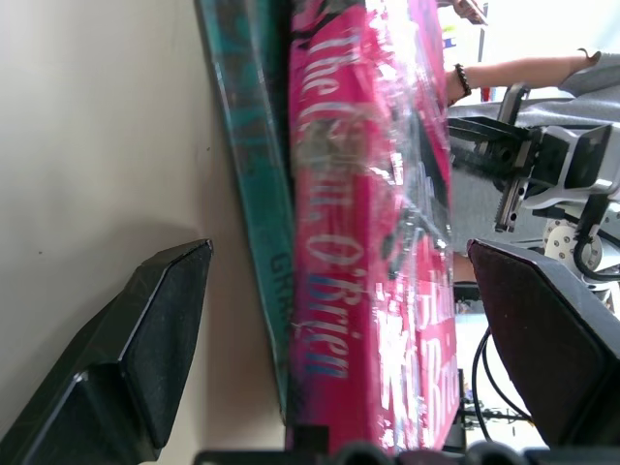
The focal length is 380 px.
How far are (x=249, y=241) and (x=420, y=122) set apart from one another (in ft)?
0.225

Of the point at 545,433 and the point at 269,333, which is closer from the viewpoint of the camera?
the point at 545,433

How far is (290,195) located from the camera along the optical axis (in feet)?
0.374

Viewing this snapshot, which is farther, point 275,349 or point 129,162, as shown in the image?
point 275,349

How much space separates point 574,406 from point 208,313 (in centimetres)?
8.4

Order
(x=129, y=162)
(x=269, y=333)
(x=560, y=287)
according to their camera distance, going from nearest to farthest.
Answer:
1. (x=560, y=287)
2. (x=129, y=162)
3. (x=269, y=333)

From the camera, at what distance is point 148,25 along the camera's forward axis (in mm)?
95

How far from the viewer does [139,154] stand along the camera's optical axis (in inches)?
3.62

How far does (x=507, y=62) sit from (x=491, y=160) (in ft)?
2.348

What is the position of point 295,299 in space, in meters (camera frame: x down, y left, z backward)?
(0.017, 0.004, -0.097)

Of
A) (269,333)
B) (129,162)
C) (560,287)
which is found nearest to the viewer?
(560,287)

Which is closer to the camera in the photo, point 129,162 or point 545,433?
point 545,433

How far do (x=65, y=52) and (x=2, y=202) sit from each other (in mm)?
34

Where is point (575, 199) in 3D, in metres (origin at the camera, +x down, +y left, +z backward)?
(-0.025, -0.193, -0.275)

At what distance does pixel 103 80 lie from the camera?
0.084 meters

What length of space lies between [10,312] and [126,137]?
0.146ft

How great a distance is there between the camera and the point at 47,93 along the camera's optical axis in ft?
0.242

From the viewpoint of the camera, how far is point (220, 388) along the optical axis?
110mm

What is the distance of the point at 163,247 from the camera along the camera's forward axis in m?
0.097

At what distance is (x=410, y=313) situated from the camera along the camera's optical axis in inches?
4.19

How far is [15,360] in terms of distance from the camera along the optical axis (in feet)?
0.215

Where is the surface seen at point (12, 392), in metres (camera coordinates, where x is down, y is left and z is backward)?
(0.028, 0.052, -0.065)
